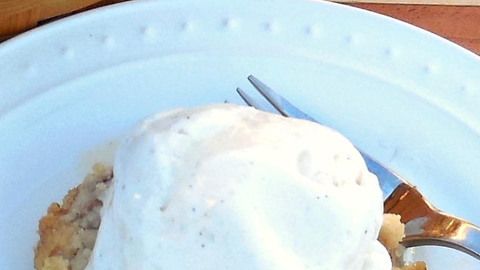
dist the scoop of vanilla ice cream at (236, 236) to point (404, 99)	0.09m
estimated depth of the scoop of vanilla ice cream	0.27m
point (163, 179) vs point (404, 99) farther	Point (404, 99)
